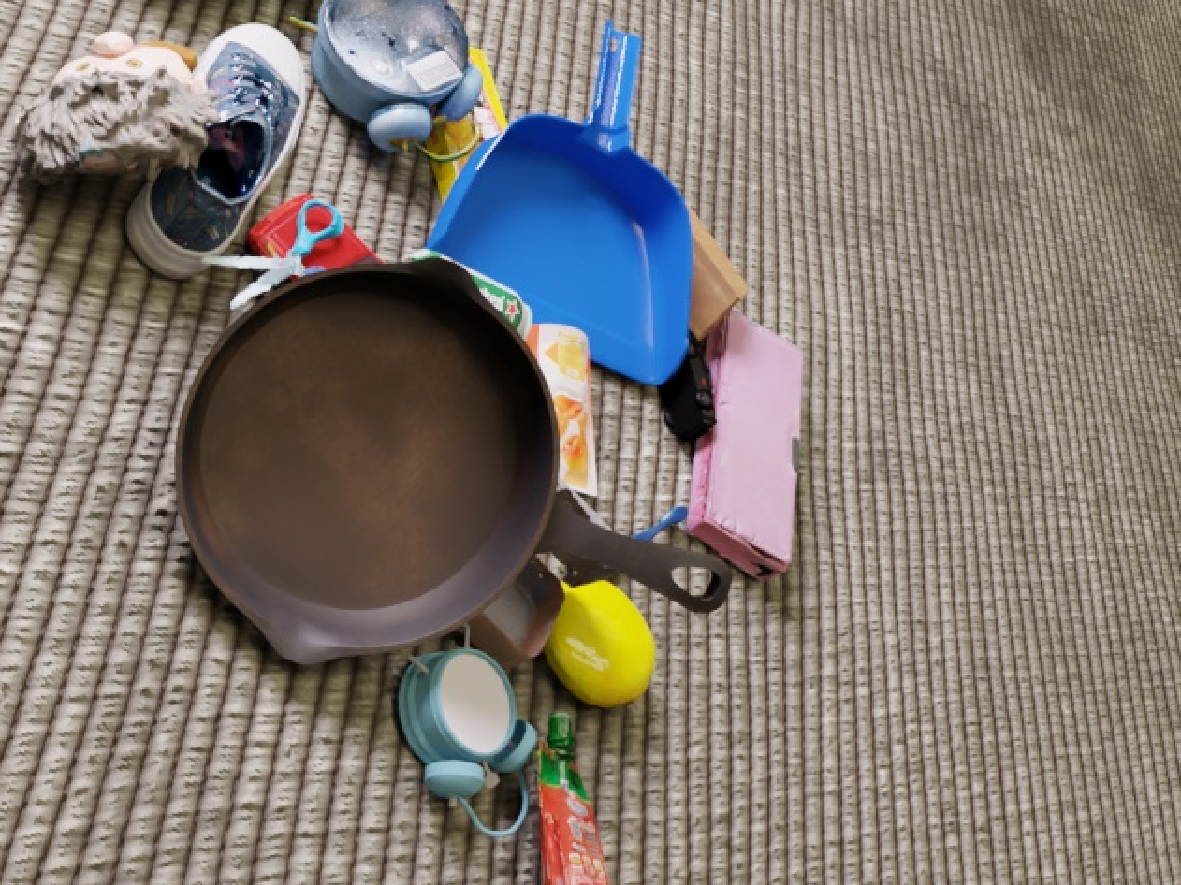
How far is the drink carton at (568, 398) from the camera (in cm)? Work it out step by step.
Opposite edges: (555, 323), (580, 494)
Actual span ≈ 12.7 cm
Span in the image = √((580 - 555)² + (494 - 323)²) = 173 px
Focal length ≈ 1720 px
Distance from the camera = focal length · actual span / span in the image = 1720 · 12.7 / 173 = 126.3 cm
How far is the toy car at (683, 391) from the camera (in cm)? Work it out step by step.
Opposite edges: (688, 345), (705, 434)
Actual span ≈ 7.2 cm
Span in the image = √((705 - 688)² + (434 - 345)²) = 91 px
Distance from the camera = focal length · actual span / span in the image = 1720 · 7.2 / 91 = 136.1 cm
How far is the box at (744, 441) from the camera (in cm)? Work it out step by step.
Opposite edges: (760, 325), (736, 567)
Actual span ≈ 19.7 cm
Span in the image = √((760 - 736)² + (567 - 325)²) = 243 px
Distance from the camera = focal length · actual span / span in the image = 1720 · 19.7 / 243 = 139.4 cm
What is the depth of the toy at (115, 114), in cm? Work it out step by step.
Opposite edges: (21, 118), (216, 118)
Actual span ≈ 12.2 cm
Span in the image = 216 - 21 = 195 px
Distance from the camera = focal length · actual span / span in the image = 1720 · 12.2 / 195 = 107.6 cm
